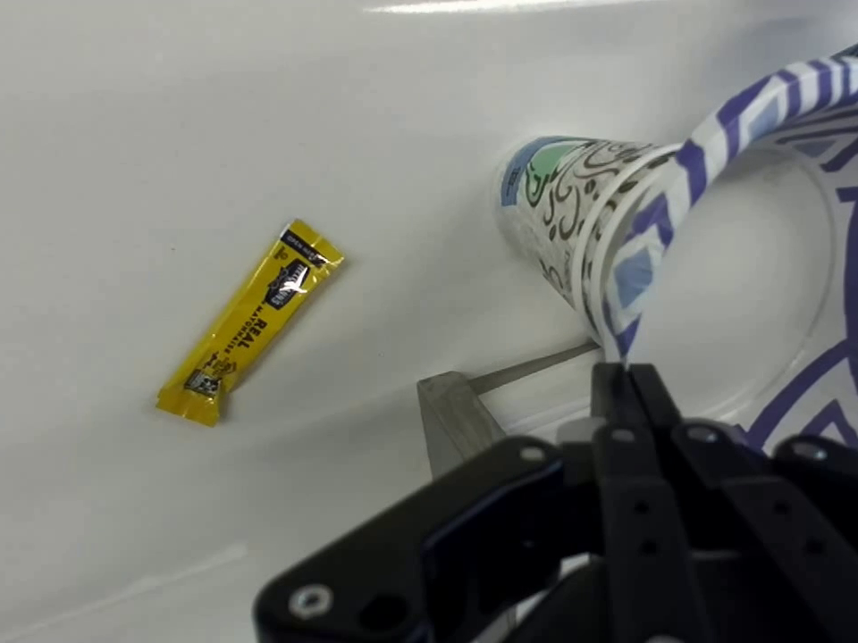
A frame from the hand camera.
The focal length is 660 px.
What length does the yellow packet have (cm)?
around 10.9 cm
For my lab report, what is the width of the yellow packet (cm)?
around 2.7 cm
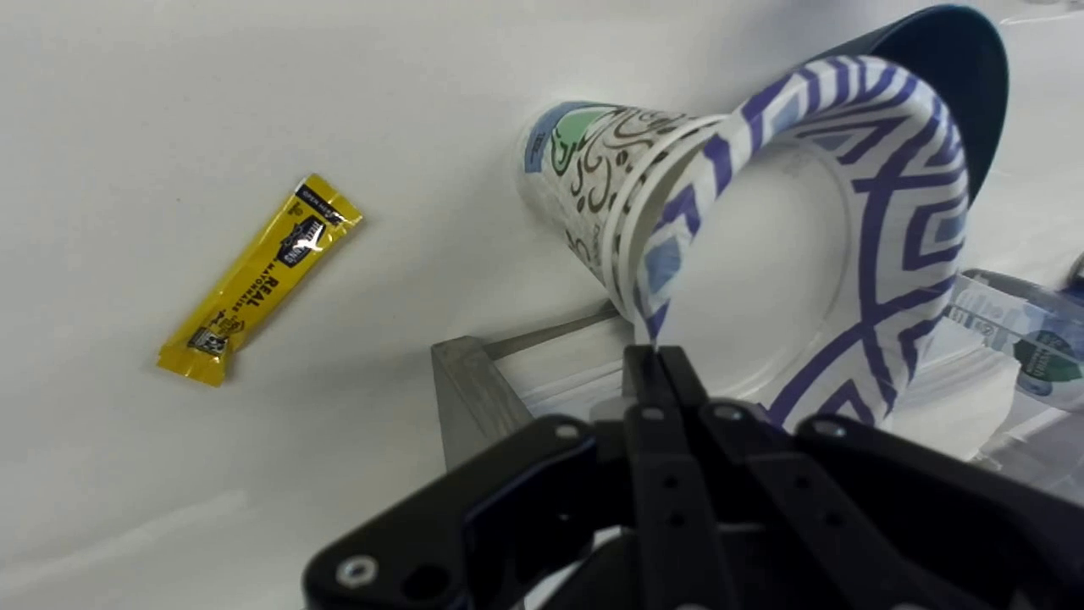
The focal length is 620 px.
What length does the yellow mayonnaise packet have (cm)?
around 11.0 cm
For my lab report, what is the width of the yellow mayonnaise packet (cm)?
around 2.7 cm
